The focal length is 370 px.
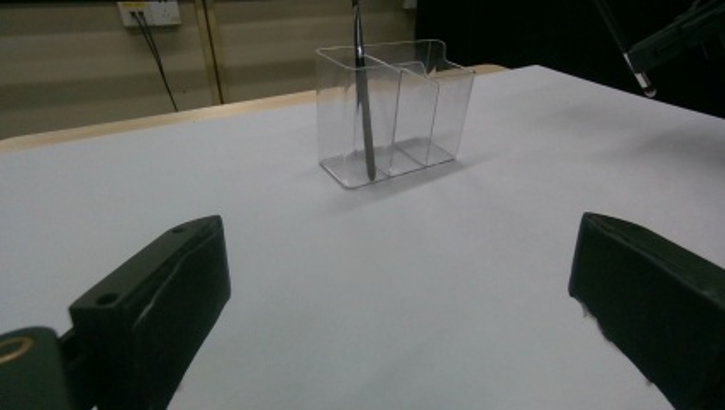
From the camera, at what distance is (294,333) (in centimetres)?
19.6

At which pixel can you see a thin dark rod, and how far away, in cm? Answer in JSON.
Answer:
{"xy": [365, 94], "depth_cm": 26.7}

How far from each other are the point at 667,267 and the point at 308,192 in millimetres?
265

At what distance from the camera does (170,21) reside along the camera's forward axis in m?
1.22

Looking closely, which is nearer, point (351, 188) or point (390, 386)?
point (390, 386)

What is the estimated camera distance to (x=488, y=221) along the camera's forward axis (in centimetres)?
28.6

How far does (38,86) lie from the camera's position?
3.658 feet

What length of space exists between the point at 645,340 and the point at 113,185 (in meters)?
0.35

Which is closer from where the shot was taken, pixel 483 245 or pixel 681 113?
pixel 483 245

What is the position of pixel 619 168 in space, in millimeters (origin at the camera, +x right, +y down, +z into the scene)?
(256, -37, 367)

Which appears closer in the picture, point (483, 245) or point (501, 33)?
point (483, 245)

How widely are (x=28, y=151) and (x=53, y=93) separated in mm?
1070

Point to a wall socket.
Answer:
(149, 11)

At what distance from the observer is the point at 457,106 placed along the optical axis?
32.5 centimetres

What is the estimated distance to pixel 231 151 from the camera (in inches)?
14.11

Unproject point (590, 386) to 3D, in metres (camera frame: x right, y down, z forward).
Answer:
(0.111, 0.089, 0.179)

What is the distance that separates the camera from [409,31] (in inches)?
72.05

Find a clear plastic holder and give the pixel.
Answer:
(394, 110)

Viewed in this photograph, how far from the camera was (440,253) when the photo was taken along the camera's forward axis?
9.98 inches

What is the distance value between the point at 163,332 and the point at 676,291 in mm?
88
